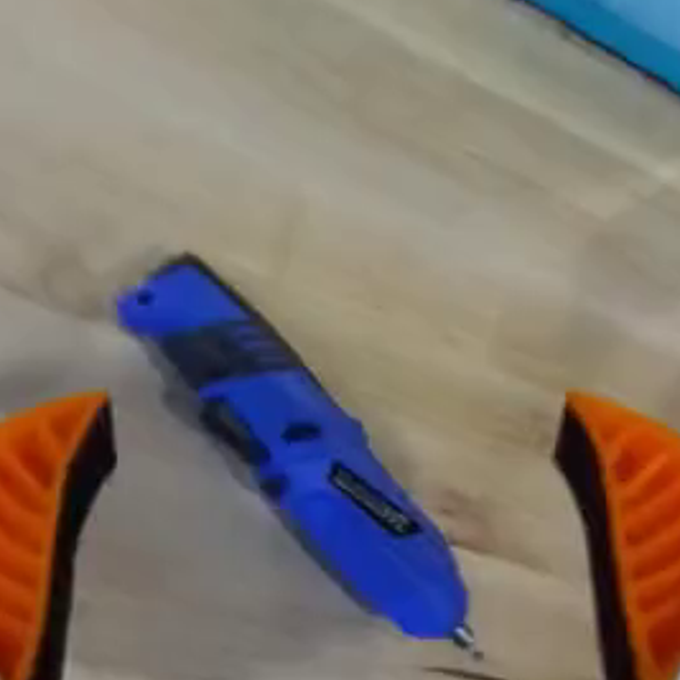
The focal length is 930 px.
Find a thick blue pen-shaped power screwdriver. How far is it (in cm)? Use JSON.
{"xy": [268, 411], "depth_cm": 38.3}
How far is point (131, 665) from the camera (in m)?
0.40
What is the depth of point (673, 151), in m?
0.52
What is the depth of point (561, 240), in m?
0.49
